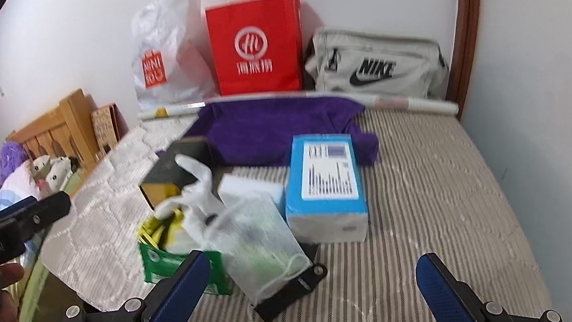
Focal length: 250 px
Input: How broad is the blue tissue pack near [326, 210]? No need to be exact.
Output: 88 millimeters
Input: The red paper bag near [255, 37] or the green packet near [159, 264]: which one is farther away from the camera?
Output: the red paper bag
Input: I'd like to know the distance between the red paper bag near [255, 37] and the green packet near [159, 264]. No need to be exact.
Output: 540 millimeters
